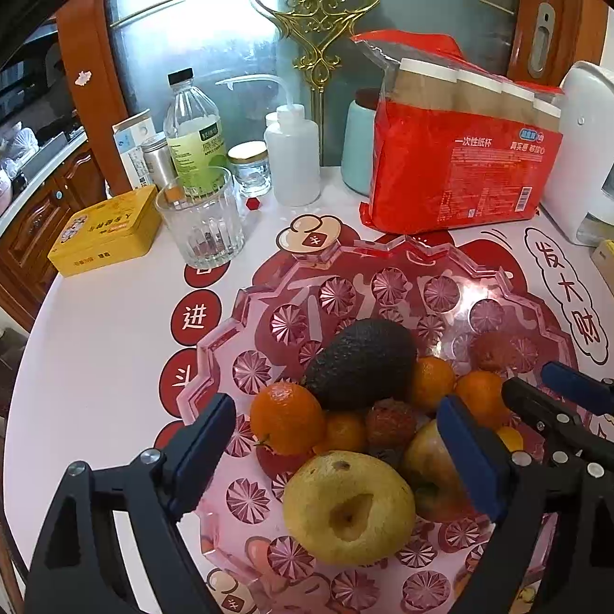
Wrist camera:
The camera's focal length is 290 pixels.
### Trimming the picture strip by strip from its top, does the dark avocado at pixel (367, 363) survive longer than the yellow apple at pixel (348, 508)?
no

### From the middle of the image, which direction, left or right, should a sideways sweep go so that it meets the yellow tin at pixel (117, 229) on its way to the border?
left

